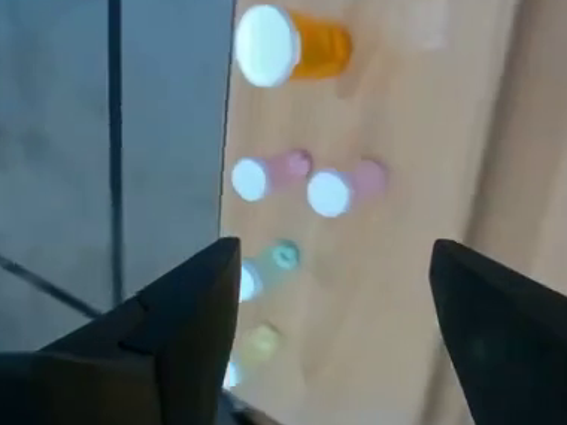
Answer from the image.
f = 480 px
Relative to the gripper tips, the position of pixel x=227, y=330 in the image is lower.
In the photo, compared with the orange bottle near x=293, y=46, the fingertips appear lower.
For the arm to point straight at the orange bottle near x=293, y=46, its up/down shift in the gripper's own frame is 3.5 centimetres up.
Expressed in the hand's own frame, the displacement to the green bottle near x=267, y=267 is 3.0 centimetres to the left, 12.6 centimetres down and 21.7 centimetres forward.
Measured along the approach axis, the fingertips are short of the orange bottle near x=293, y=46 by 17.6 centimetres.
